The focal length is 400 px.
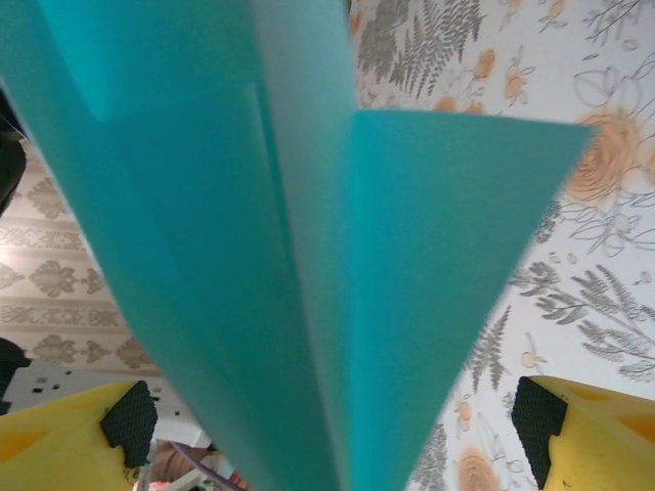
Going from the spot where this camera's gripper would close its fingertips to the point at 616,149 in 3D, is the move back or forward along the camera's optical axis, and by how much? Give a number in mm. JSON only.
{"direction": "forward", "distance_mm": 76}

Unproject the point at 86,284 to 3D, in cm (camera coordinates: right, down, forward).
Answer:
(-44.5, 7.2, 72.3)

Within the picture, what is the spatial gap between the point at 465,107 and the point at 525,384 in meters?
0.24

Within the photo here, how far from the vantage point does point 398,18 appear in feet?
1.36

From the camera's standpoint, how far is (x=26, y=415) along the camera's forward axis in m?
0.07

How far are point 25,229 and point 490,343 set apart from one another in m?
0.80

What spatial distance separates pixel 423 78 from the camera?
35.1cm

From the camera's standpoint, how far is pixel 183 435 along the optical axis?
0.42 metres

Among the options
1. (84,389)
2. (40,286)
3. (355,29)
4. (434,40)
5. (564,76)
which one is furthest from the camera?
(40,286)

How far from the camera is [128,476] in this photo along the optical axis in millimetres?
83

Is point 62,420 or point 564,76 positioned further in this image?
point 564,76

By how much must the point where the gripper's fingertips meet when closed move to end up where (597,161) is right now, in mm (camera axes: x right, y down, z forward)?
(119, -74, 85)

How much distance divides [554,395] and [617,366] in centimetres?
11.0

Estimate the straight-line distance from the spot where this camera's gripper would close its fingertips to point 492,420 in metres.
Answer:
0.17

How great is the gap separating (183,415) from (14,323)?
504 millimetres

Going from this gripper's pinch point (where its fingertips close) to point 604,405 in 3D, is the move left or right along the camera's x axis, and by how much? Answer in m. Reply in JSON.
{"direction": "right", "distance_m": 0.050}

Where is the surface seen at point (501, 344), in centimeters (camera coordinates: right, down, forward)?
(9.8, 5.6, 22.7)

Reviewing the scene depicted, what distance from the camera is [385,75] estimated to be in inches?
17.20

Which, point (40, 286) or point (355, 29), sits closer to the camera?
point (355, 29)

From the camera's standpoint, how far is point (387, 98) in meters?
0.43

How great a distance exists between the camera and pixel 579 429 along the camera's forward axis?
0.238 feet

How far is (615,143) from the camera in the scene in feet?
0.56

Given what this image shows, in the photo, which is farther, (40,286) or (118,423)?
(40,286)

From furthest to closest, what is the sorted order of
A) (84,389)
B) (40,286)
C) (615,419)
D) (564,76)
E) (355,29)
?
(40,286) > (355,29) > (84,389) > (564,76) > (615,419)

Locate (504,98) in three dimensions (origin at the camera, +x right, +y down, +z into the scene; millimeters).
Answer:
(106, -90, 243)

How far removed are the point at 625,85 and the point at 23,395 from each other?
19.86 inches

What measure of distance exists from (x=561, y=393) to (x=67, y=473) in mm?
91
